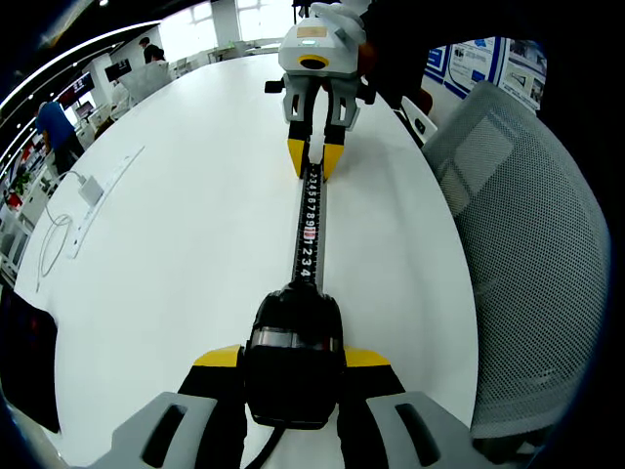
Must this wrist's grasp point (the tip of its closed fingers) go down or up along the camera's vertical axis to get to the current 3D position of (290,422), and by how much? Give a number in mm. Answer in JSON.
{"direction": "down", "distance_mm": 20}

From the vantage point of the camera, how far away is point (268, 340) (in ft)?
0.25

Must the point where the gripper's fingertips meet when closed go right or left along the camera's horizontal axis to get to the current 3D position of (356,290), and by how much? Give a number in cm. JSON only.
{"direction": "right", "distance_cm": 4.6}

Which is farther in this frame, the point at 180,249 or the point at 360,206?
the point at 360,206

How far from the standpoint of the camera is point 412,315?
0.16 metres

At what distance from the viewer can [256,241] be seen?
0.664 ft

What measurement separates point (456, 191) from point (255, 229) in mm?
293

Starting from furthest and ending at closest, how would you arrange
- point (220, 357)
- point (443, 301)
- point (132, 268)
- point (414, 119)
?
point (414, 119) → point (132, 268) → point (443, 301) → point (220, 357)

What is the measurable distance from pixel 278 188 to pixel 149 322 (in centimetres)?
20.7

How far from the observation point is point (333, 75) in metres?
0.17

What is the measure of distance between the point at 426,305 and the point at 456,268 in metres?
0.07

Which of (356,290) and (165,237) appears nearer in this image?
(356,290)

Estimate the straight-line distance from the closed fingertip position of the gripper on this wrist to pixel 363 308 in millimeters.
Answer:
73

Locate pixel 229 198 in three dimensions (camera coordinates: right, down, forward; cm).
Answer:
(-8.4, -5.7, 23.3)

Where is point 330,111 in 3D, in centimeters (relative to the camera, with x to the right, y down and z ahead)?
(3.3, -14.9, 19.3)

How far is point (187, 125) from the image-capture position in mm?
360

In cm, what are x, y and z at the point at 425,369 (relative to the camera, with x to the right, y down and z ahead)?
(11.0, 10.8, 13.6)

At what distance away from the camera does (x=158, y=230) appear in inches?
8.40

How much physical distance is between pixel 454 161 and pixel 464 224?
0.11 meters

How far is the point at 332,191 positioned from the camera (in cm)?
23.6

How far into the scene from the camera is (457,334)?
5.85 inches

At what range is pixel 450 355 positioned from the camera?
0.14 meters

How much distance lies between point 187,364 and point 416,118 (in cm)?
76.3

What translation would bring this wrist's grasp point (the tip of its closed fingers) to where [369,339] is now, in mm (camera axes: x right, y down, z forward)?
(54, 18, 39)

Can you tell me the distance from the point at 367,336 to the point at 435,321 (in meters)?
0.07

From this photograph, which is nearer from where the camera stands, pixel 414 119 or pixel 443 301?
pixel 443 301

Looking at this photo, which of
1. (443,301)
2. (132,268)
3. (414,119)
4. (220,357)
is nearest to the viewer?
(220,357)
